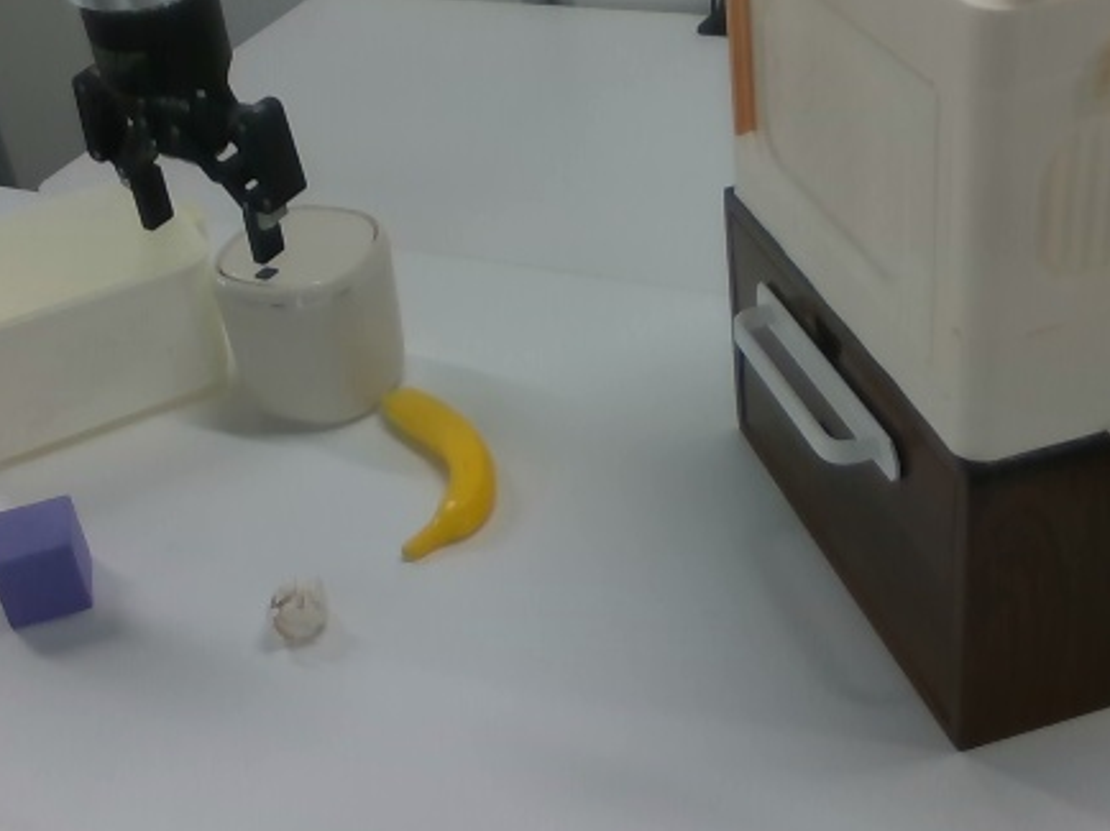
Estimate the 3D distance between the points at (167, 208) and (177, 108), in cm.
10.8
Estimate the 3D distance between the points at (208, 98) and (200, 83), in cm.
1.1
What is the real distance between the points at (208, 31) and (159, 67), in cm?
3.4
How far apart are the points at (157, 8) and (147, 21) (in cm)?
0.9
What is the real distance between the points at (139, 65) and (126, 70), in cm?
0.9
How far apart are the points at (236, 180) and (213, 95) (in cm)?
5.0
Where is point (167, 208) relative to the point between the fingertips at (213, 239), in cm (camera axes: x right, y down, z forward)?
-3.3, -2.1, 2.3
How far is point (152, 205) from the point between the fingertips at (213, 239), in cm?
4.7
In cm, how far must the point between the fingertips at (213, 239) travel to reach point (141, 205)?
4.9
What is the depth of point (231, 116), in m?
0.866
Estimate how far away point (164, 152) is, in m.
0.908
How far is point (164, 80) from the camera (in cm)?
84.5
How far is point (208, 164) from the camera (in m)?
0.881
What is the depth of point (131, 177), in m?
0.947
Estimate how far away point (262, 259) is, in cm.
91.5
